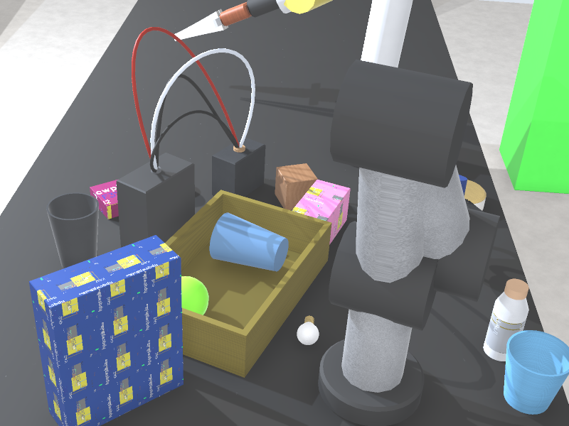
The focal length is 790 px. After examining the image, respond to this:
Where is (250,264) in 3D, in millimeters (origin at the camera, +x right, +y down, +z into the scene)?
(-54, 80, 1222)

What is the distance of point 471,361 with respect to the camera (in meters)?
1.106

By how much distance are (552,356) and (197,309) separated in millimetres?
485

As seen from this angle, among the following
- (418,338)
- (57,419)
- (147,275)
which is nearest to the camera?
(147,275)

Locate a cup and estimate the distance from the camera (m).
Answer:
[247,243], 1.207 m

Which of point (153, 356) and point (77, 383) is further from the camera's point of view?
point (153, 356)

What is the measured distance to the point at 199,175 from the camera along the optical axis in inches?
58.76

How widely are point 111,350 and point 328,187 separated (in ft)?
1.811

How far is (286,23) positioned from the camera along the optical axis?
221.3 centimetres

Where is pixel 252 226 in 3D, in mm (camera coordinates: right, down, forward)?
(-49, 21, 1227)

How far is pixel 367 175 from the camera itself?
796mm

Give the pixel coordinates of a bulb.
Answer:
(308, 331)

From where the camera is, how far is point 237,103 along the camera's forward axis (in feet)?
5.788

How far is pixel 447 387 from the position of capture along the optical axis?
1062mm

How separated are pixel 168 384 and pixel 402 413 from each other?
301mm

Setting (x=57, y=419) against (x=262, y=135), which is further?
(x=262, y=135)

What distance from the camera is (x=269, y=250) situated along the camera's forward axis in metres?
1.200

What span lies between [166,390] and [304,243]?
0.366 metres

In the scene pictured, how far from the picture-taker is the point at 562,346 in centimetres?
102.6
